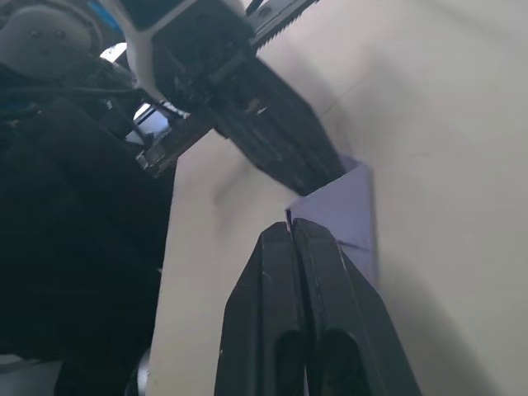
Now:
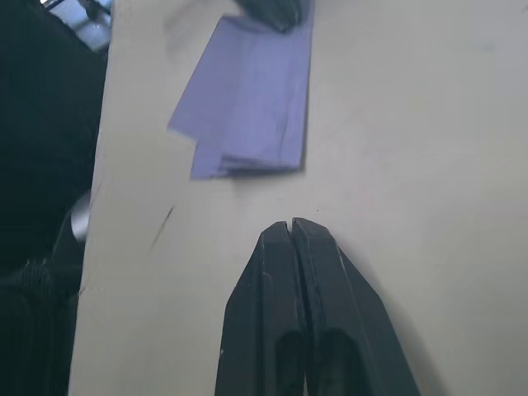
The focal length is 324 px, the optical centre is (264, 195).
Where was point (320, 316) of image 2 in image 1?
on the gripper
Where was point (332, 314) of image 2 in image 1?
on the gripper
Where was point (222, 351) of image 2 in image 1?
on the gripper
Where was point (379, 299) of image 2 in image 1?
on the gripper
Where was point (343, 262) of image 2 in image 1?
on the gripper
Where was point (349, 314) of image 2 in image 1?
on the gripper
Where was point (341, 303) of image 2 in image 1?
on the gripper
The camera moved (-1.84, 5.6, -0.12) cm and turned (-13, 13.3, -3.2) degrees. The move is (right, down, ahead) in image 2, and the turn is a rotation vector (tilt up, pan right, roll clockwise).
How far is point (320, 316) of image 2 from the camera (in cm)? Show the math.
In image 1: it moves with the camera, so can't triangulate
Depth ~ 6.2 cm
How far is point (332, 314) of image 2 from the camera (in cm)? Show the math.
In image 1: it moves with the camera, so can't triangulate
Depth ~ 6.2 cm
